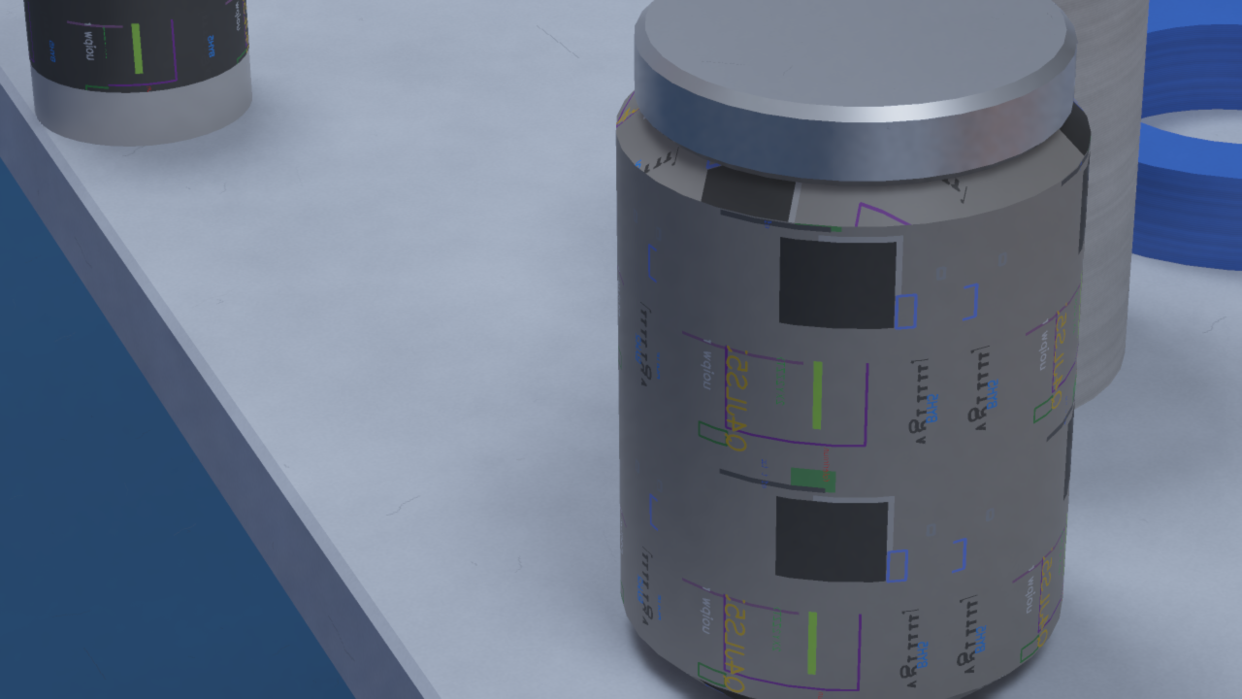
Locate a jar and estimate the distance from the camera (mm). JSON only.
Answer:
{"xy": [848, 340], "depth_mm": 583}

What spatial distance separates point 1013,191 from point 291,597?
21.1 cm

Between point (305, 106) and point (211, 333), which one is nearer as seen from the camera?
point (211, 333)

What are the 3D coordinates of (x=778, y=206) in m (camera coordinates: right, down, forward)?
(0.027, -0.025, 0.576)

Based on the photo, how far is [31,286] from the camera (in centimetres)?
285.1

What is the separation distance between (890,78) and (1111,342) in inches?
6.91

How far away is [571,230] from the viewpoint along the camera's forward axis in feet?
2.67

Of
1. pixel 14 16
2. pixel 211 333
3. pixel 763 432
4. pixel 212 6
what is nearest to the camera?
pixel 763 432

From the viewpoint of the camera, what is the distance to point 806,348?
58.5 cm

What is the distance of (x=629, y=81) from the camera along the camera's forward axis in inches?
35.29

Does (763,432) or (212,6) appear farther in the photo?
(212,6)

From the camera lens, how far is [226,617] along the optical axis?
2.38 metres

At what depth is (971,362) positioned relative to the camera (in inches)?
23.23

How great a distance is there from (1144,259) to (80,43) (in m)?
0.27

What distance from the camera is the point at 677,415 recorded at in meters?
0.61

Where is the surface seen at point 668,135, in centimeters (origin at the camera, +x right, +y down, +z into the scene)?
(0.8, -3.8, 58.9)

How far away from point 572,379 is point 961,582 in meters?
0.16

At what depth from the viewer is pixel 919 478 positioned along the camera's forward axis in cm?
59.7
